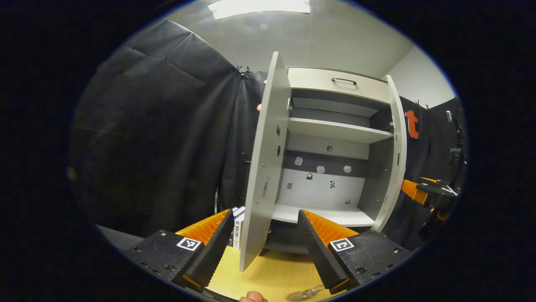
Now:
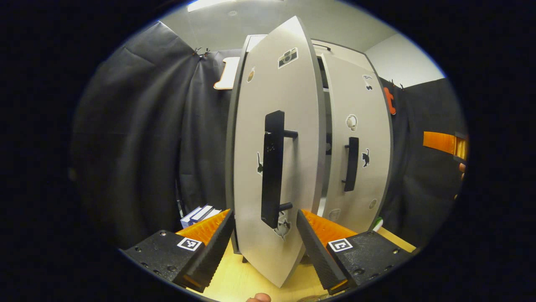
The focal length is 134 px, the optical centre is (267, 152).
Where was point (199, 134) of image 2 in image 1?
[243, 147]
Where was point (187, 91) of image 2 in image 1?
[233, 108]
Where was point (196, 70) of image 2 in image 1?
[239, 88]
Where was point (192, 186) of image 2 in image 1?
[232, 189]
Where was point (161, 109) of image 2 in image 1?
[211, 125]
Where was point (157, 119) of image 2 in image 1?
[208, 133]
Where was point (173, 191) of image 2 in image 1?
[214, 192]
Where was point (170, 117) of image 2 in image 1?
[219, 131]
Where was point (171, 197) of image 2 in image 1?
[212, 198]
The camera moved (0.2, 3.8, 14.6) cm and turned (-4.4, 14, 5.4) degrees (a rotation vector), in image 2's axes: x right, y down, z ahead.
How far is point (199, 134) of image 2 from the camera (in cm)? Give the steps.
Same point in image 1: (243, 147)
Lens distortion: too large to triangulate
Depth by eye ~ 69.5 cm
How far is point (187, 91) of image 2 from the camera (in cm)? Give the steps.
Same point in image 1: (233, 108)
Lens distortion: too large to triangulate
Depth by eye ~ 63.6 cm
